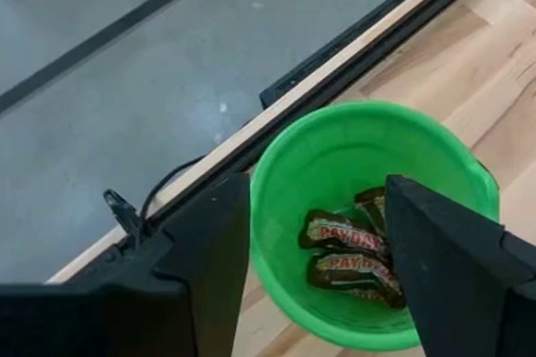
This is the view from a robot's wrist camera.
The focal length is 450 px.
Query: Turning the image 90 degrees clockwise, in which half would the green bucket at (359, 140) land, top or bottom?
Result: bottom
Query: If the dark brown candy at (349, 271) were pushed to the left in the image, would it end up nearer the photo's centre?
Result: yes
